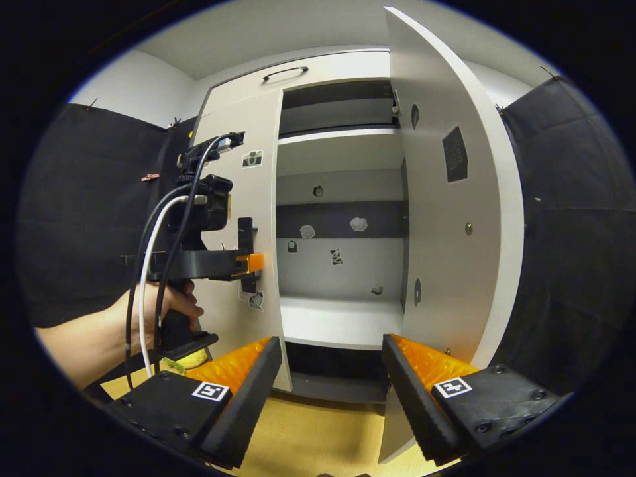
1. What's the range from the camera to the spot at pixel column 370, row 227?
Its depth is about 636 mm.
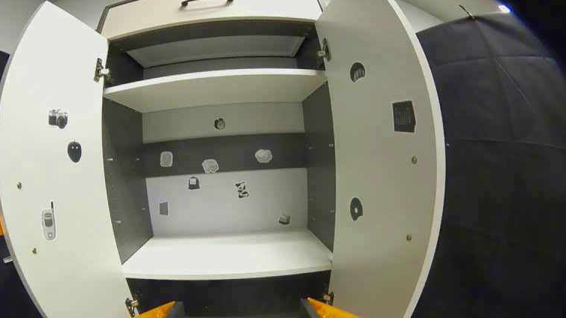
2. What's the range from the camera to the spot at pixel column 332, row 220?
Its depth is about 560 mm.
